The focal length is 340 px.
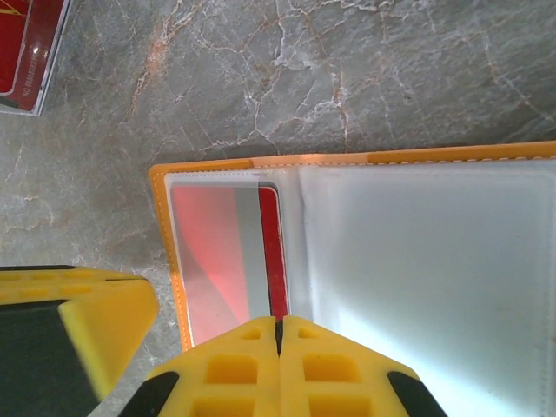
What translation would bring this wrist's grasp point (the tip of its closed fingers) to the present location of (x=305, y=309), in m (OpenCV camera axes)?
(0.008, 0.000, 0.022)

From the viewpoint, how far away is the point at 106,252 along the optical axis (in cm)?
20.0

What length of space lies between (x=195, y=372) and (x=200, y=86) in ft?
0.338

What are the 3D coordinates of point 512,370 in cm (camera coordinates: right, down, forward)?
(5.8, 4.1, 8.4)

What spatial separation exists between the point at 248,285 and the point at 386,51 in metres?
0.089

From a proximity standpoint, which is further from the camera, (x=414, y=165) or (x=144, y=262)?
(x=144, y=262)

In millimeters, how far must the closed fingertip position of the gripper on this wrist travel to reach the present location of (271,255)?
30

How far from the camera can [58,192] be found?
0.712 ft

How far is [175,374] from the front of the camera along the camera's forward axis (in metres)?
0.062

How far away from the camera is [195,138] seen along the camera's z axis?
138 millimetres

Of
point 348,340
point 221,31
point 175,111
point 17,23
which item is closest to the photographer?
point 348,340

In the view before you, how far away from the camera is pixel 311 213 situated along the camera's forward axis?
0.351ft

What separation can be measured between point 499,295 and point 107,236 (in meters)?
0.191

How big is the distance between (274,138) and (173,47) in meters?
0.059

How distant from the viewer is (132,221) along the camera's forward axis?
0.177 metres

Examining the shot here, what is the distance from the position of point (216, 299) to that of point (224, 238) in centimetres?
2.8

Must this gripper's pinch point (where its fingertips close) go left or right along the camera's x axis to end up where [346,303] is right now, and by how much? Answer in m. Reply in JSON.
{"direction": "right", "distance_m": 0.020}

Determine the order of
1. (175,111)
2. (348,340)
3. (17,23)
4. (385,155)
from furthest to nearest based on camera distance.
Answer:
1. (17,23)
2. (175,111)
3. (385,155)
4. (348,340)

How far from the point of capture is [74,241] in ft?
0.725

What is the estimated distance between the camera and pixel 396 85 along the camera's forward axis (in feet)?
0.299

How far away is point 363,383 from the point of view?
2.36 inches

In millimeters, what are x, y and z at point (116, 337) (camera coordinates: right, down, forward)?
(-57, 46, 117)

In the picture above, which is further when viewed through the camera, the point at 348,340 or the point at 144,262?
the point at 144,262

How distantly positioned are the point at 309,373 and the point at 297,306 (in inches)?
1.95

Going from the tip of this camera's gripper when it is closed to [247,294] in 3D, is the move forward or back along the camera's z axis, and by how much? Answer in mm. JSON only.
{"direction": "forward", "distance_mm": 34}

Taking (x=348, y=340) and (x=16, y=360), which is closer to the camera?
(x=348, y=340)

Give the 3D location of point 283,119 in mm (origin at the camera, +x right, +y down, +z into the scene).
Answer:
(1, -29, 113)
